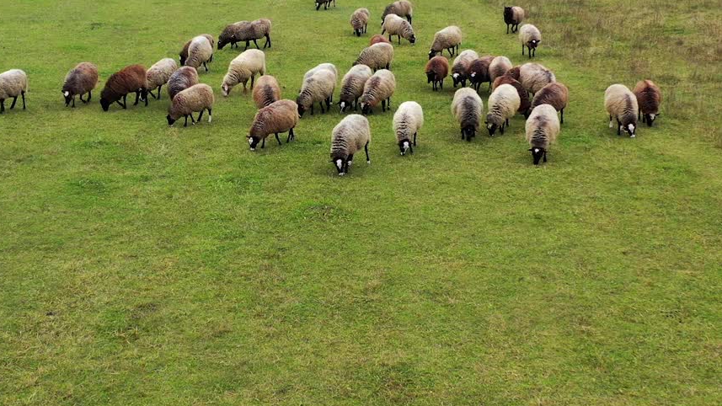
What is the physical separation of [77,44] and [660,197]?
1958 cm

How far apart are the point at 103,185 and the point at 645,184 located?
10.6 metres

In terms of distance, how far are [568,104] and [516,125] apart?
241 centimetres

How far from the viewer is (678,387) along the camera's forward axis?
9342mm

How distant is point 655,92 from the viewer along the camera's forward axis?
18.3 m

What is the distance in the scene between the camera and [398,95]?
2091cm

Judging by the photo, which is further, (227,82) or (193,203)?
(227,82)

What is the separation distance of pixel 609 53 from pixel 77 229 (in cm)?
1786

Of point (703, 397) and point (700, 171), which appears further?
point (700, 171)

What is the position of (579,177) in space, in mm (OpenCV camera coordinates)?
(4335, -511, 15473)

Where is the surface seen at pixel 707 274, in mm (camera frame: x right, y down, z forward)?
(5253, 1081, 11866)

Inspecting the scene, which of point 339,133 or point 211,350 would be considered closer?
point 211,350

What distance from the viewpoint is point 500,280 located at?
38.3 ft

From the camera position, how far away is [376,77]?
62.5 feet

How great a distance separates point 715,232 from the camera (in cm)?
1315

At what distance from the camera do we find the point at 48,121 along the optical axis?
60.9 ft

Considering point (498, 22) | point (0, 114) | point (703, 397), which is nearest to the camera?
point (703, 397)

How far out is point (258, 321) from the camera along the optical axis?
10.7 meters

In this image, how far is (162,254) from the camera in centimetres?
1244

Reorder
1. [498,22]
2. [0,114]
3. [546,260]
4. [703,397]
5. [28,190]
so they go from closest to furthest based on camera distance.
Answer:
[703,397], [546,260], [28,190], [0,114], [498,22]

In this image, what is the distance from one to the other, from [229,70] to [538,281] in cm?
1179

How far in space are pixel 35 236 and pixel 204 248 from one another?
3.00 meters

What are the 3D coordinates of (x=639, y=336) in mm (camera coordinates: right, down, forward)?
(3677, 1768, 10323)
